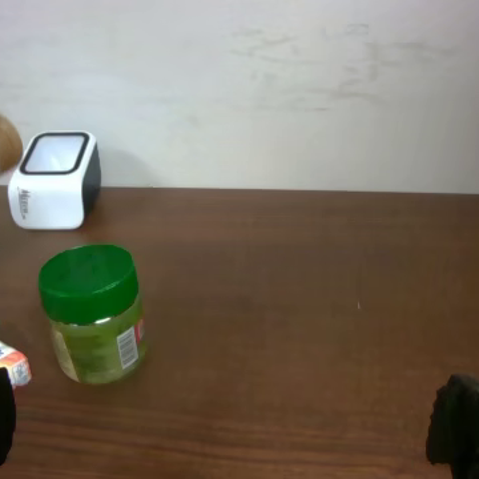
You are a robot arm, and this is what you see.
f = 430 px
[request] I need to know whether the jar seen at x=88, y=277 is less than 10 centimetres from the hand's fingertips.
[reply] no
[request] Determine how far the end effector tips are from the barcode seen at x=127, y=341. Measure in cm. No need to be exact. Write numbers in words.
[reply] twenty-two centimetres
